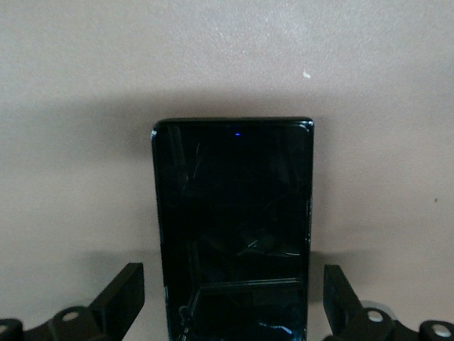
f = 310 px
**Estimate the camera's range to the black phone at (x=234, y=176). Use millimetres. Just the number.**
132

**need the TCP aimed at the black phone at (x=234, y=176), camera frame up or down?**
up

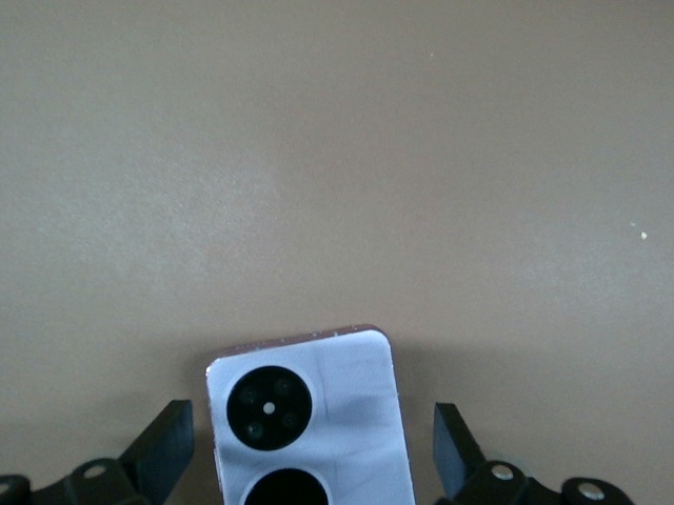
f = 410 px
**Estimate the camera's range to the white-lilac phone at (x=308, y=423). Use millimetres. Just the number.**
141

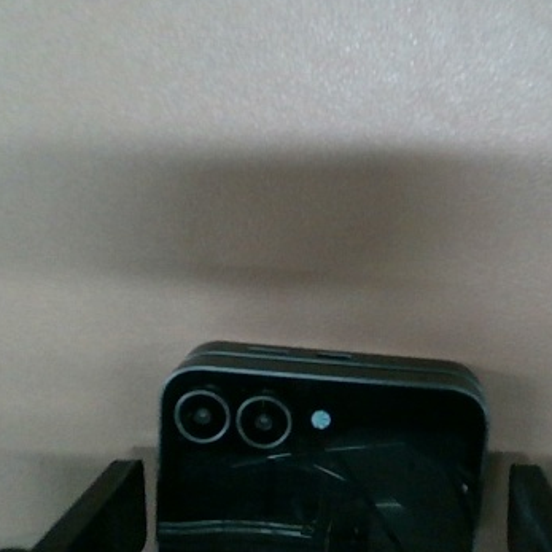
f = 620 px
**Estimate the camera's range to the black phone at (x=322, y=471). Use millimetres. Just the number.**
132

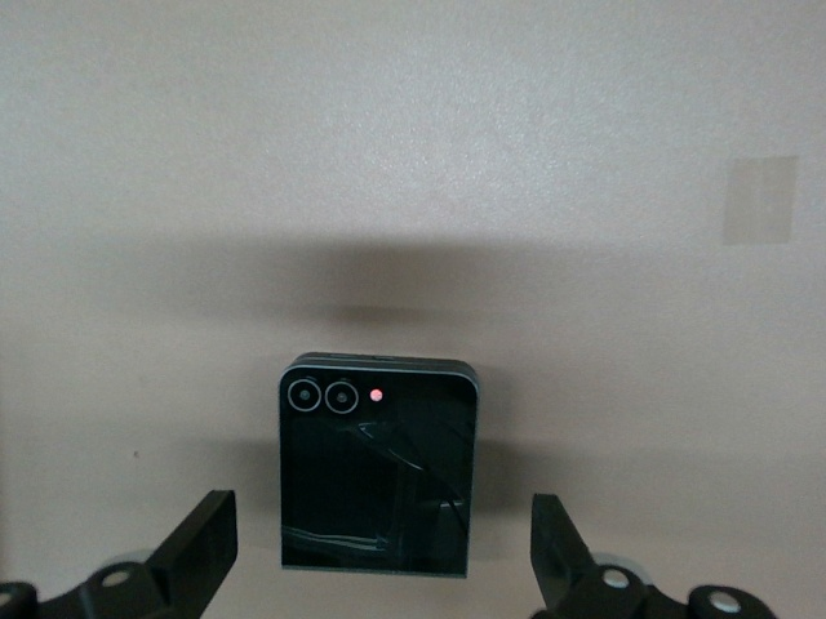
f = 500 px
**Estimate the camera's range to the black phone at (x=377, y=426). Use millimetres. Just the number.**
176

